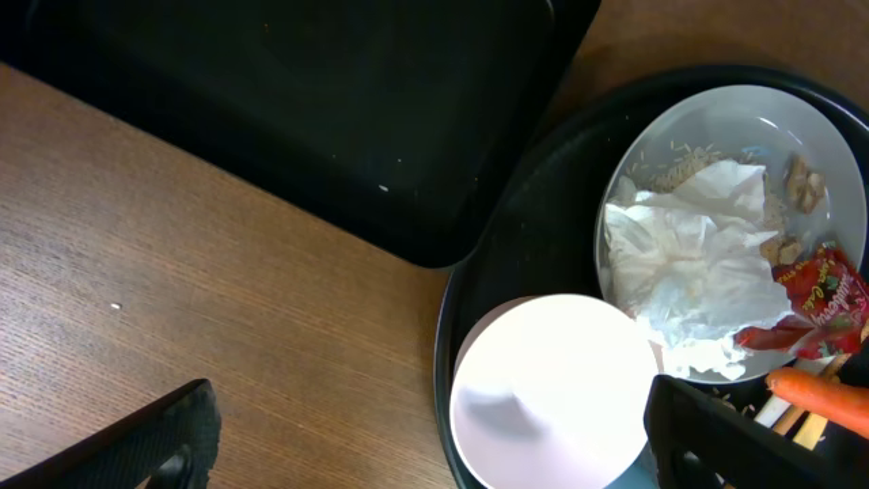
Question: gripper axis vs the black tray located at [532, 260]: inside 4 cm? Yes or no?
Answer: no

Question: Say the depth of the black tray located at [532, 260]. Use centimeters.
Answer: 27.7

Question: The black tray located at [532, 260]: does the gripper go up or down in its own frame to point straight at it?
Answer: down

